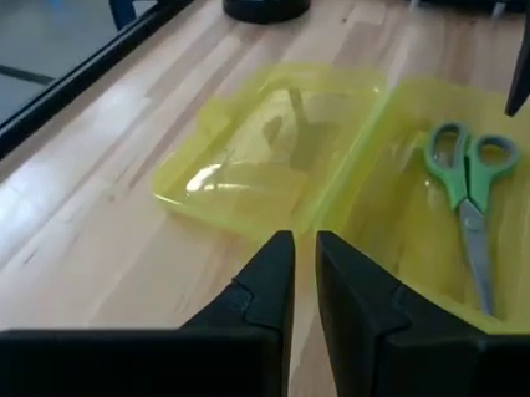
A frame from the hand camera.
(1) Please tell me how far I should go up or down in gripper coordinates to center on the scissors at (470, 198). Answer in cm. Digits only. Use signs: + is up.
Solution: -6.3
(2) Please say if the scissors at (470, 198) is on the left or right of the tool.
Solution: right
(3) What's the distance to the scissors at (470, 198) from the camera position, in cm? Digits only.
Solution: 31.2
